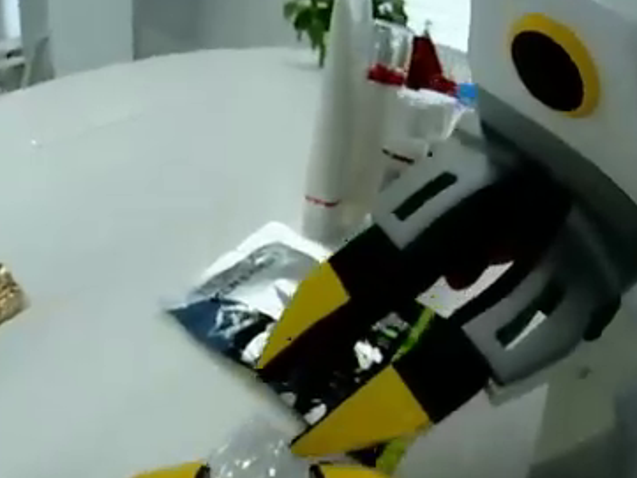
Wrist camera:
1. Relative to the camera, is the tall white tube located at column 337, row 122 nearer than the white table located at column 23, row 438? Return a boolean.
false
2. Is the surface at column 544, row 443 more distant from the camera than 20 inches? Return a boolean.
false
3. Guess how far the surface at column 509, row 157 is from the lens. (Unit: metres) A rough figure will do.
It's roughly 0.12 metres from the lens.
